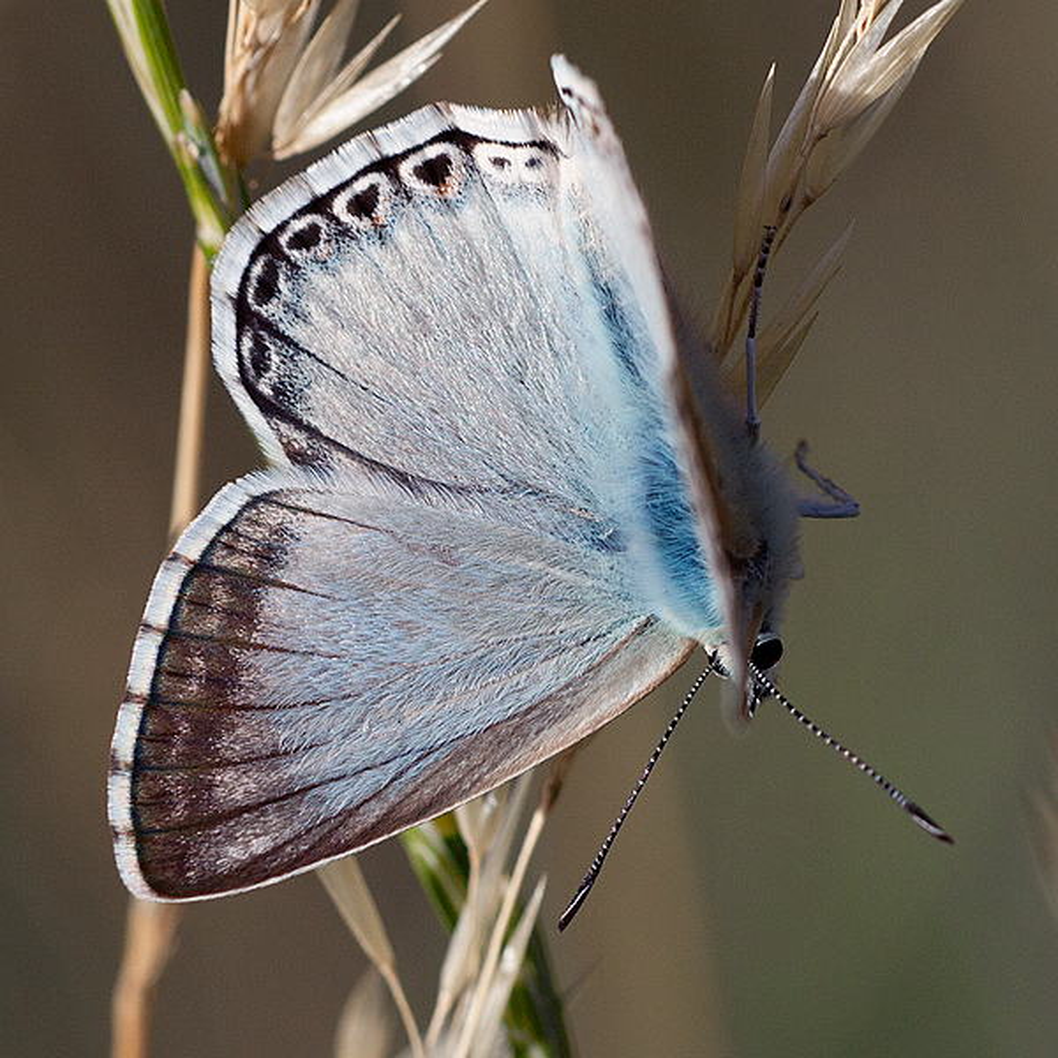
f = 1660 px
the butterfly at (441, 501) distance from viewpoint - 4.2 centimetres
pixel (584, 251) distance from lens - 3.9 centimetres
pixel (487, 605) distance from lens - 4.1 centimetres
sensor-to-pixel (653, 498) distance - 4.1 centimetres
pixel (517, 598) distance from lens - 4.1 centimetres
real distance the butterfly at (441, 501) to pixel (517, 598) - 0.3 centimetres
